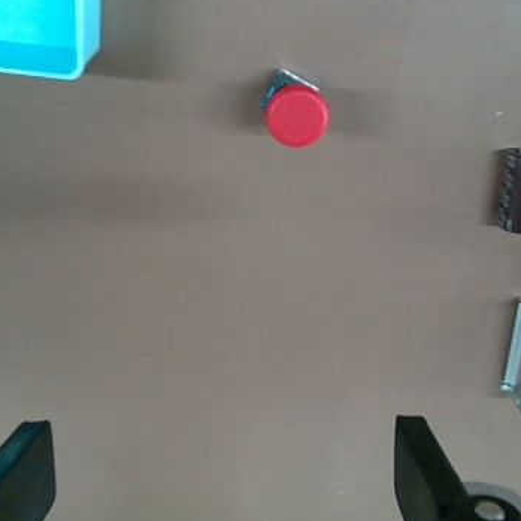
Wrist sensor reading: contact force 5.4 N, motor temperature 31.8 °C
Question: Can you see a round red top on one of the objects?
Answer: Yes, near the top centre.

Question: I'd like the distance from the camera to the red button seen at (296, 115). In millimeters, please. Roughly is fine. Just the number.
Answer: 369

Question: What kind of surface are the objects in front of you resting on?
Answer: A plain, smooth brownish-grey surface

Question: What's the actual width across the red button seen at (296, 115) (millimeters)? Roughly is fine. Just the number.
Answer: 45

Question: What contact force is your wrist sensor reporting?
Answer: My wrist sensor is reporting a contact force of 5.4 N.

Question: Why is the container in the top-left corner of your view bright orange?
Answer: It isn't orange; the container in the top-left corner is light blue.

